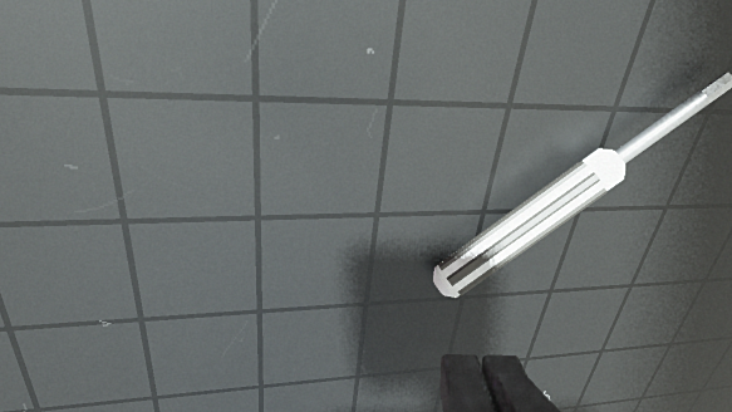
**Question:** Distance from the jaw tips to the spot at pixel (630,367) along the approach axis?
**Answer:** 13.1 cm

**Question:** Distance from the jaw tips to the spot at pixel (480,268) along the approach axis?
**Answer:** 6.9 cm

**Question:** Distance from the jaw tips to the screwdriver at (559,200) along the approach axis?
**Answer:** 6.8 cm

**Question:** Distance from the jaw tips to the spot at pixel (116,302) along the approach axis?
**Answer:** 5.4 cm

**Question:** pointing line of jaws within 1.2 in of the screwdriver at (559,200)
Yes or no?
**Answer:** no

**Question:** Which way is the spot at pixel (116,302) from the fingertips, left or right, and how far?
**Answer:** left: 10.7 cm

